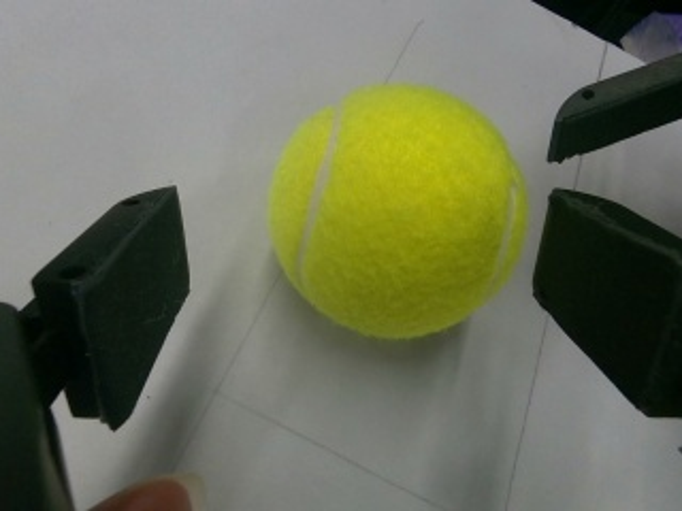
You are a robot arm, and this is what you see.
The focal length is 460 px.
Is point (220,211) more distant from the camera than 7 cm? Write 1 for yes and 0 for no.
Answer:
1
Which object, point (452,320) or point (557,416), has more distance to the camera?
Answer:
My answer is point (557,416).
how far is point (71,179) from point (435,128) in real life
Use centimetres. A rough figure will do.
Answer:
My estimate is 11 cm.
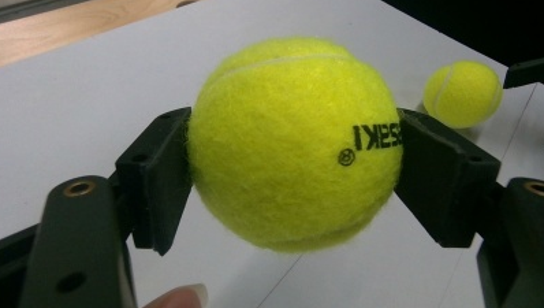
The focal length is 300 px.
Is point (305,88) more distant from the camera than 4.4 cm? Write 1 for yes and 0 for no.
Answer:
1
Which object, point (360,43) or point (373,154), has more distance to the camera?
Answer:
My answer is point (360,43).
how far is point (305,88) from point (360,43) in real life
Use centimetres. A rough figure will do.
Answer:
My estimate is 36 cm.
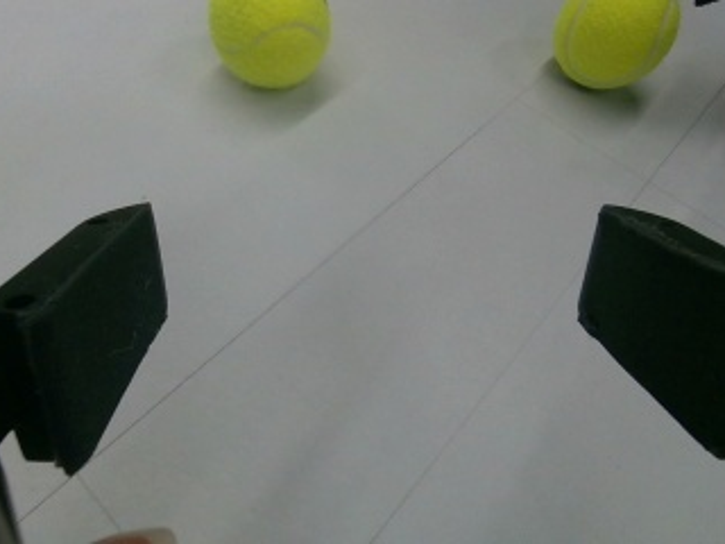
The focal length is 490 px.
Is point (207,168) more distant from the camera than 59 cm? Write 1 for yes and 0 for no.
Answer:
0
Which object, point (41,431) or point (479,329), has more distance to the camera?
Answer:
My answer is point (479,329).
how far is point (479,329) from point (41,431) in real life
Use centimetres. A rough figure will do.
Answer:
My estimate is 19 cm.
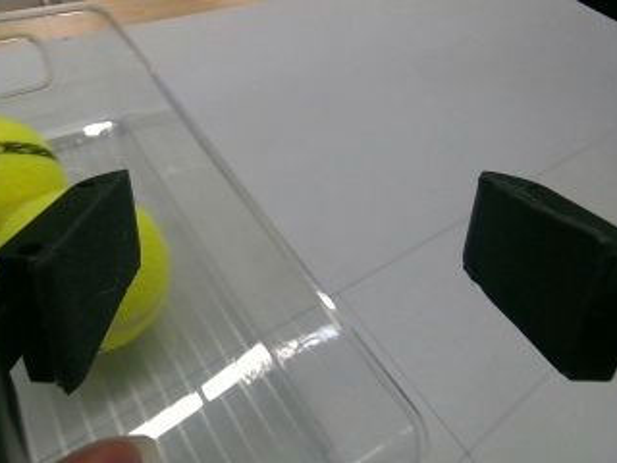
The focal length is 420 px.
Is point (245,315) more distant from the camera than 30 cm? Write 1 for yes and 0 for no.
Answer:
0
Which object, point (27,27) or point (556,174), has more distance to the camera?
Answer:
My answer is point (556,174).
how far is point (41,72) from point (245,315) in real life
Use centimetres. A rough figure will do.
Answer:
My estimate is 24 cm.
